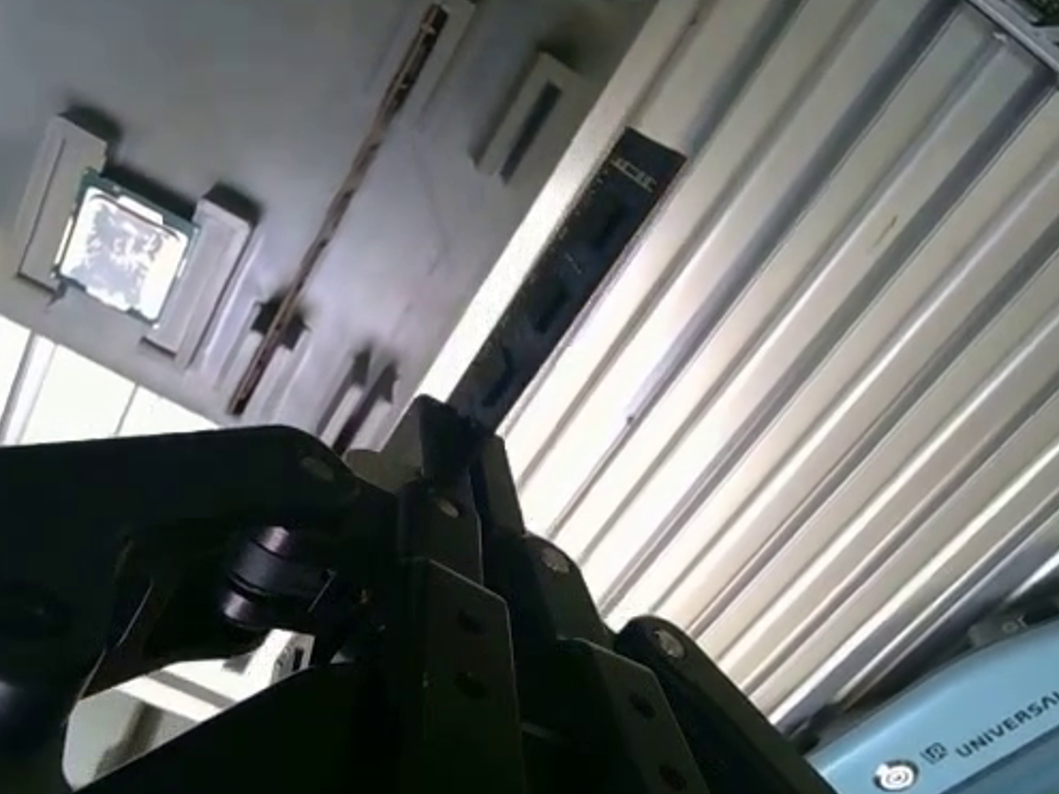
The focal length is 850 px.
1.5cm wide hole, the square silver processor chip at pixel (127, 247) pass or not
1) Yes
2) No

2

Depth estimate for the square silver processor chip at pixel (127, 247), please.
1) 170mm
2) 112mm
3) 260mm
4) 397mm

3

